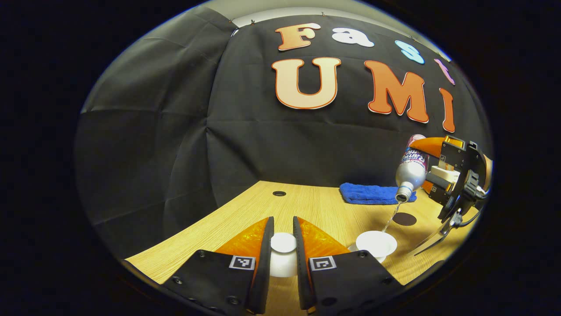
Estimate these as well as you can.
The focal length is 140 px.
Q1. farther from camera: the spot at x=360, y=223 or the spot at x=255, y=91? Reply in plain English.
A1. In this photo, of the spot at x=360, y=223 and the spot at x=255, y=91, the more distant one is the spot at x=255, y=91.

Q2. In terms of distance from the camera, does the spot at x=322, y=126 exceed the lid at x=283, y=242? True or false?
A2. True

Q3. what is distance of the spot at x=233, y=187 to the camera
Give it in centimetres. Reply in plain English.
A3. Looking through the camera, the spot at x=233, y=187 is about 69.9 cm away.

